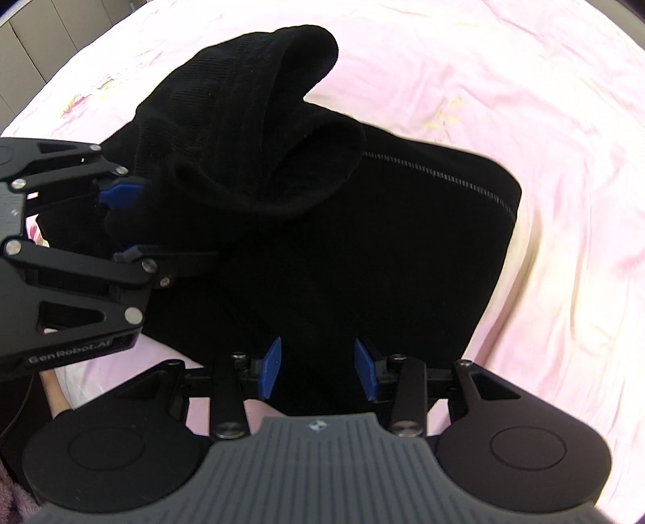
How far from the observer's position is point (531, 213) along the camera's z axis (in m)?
0.23

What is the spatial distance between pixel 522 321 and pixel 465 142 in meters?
0.19

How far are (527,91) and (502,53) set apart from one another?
0.361 ft

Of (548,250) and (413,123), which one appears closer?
(548,250)

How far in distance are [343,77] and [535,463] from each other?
390 millimetres

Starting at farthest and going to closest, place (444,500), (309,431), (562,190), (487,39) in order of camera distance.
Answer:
(487,39), (562,190), (309,431), (444,500)

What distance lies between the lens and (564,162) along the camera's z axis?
24.6 cm

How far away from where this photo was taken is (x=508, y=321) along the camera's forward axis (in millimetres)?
205

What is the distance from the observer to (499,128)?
269 mm

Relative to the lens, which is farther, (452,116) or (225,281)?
(452,116)

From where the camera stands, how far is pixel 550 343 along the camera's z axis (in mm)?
192

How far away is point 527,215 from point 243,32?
20.35 inches

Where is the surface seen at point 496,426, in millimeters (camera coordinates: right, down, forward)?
(39, 34, 51)

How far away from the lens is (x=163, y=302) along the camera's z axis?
19.5 centimetres

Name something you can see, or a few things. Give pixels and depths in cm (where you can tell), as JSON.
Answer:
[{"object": "pink sheet", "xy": [524, 101], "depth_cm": 28.0}, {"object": "pants", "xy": [282, 81]}]

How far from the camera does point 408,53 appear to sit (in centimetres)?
32.4

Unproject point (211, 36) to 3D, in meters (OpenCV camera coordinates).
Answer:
(-0.195, -0.428, 0.400)

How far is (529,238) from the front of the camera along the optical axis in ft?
0.73
